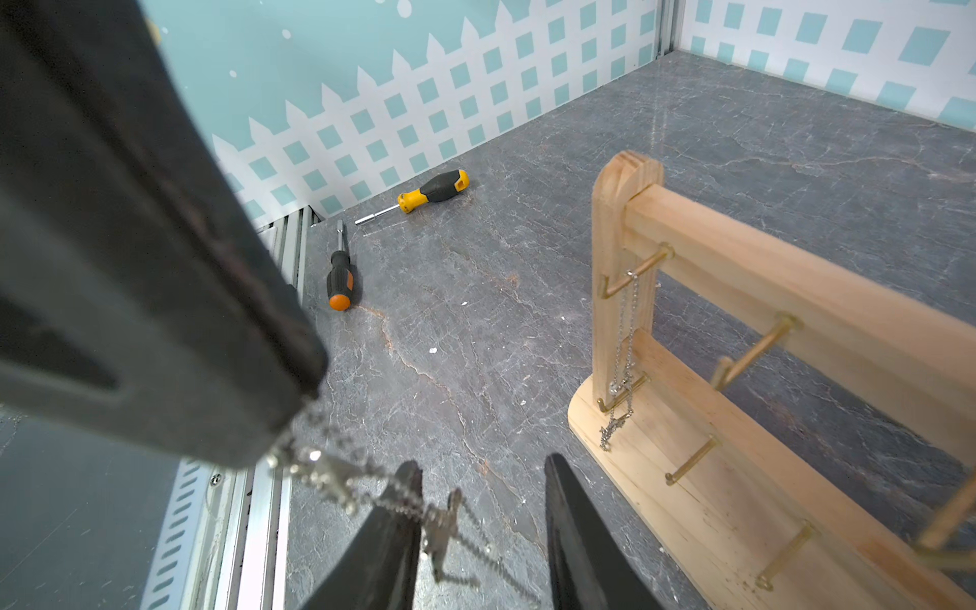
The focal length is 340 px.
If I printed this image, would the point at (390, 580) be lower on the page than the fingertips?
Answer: Yep.
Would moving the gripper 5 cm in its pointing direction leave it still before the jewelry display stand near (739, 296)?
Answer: Nope.
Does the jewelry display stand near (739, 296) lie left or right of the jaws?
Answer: right
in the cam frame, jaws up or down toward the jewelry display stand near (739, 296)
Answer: up
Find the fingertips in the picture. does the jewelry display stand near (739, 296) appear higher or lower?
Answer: Higher.
